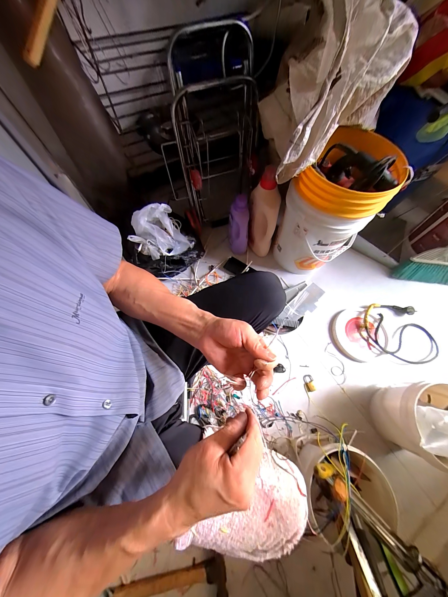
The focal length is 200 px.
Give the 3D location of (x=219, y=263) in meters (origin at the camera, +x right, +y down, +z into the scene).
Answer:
(-0.024, -0.170, 0.976)

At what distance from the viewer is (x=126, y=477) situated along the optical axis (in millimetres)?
312

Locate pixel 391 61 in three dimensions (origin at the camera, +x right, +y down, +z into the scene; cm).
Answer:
(36.9, -52.3, 44.5)

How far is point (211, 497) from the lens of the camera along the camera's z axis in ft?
0.673

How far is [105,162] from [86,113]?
0.444 feet

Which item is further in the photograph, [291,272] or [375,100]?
[291,272]

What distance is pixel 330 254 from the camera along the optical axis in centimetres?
80.8

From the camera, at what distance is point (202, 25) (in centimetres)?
52.0

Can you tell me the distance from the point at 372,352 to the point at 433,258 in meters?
0.513

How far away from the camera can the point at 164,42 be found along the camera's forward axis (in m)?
0.601

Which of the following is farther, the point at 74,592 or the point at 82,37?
the point at 82,37

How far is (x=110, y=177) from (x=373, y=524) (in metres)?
1.340

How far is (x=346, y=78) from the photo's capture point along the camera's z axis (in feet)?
1.446

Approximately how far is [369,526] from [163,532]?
1.946ft

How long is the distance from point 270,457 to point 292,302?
1.943 feet

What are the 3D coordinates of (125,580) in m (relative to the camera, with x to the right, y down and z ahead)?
(-0.269, 0.770, 0.551)

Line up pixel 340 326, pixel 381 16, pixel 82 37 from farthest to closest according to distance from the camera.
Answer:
pixel 340 326
pixel 82 37
pixel 381 16

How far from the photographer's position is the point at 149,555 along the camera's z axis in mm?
586

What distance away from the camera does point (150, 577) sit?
55.7 centimetres

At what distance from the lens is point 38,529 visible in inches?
9.93

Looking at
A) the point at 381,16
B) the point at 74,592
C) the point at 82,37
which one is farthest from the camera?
the point at 82,37

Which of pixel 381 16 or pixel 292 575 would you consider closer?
pixel 381 16

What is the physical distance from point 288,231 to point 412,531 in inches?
41.29
